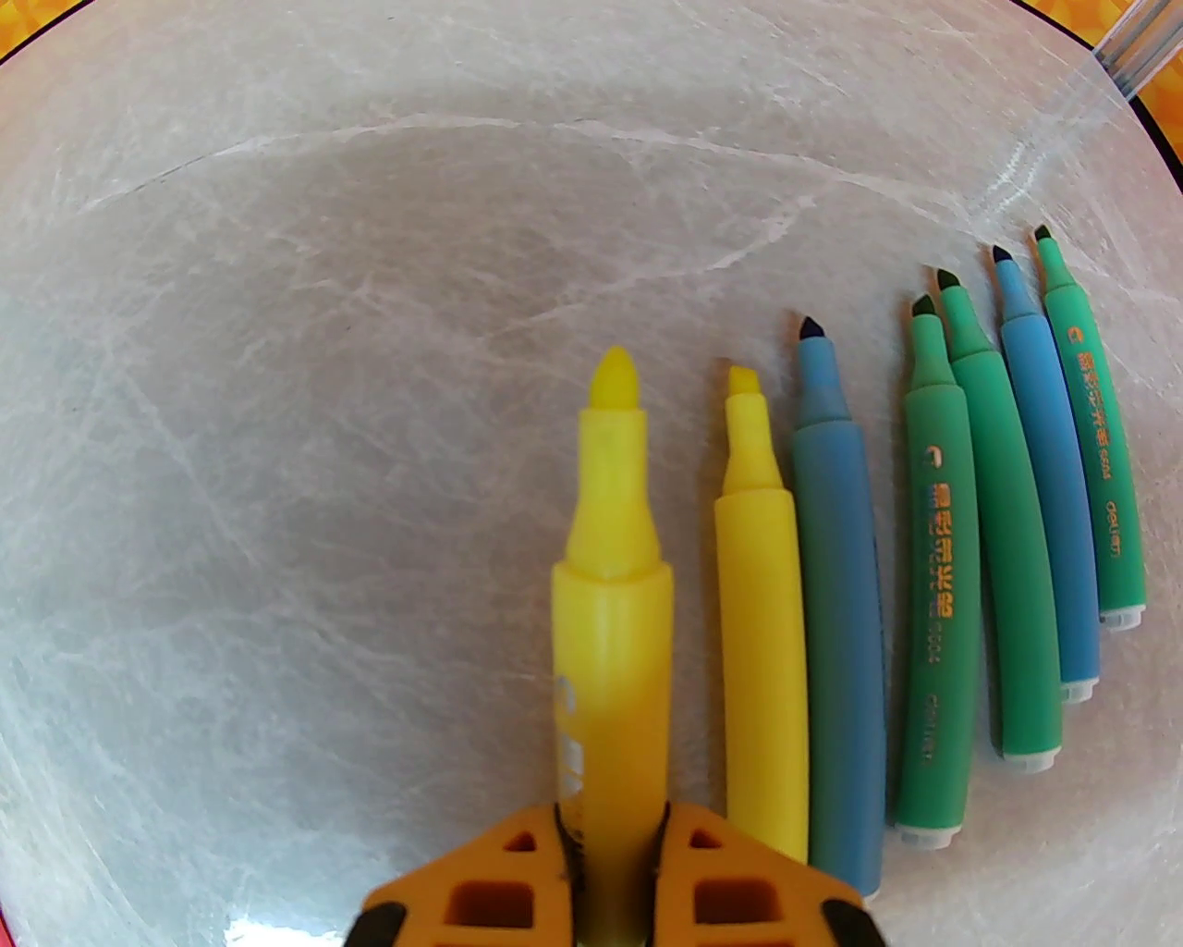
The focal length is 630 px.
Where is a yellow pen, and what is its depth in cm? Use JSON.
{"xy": [614, 584], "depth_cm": 7.7}
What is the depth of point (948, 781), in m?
0.099
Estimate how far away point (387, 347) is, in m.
0.119
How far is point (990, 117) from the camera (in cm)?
16.0
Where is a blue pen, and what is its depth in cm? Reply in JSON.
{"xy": [1032, 360], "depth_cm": 12.0}
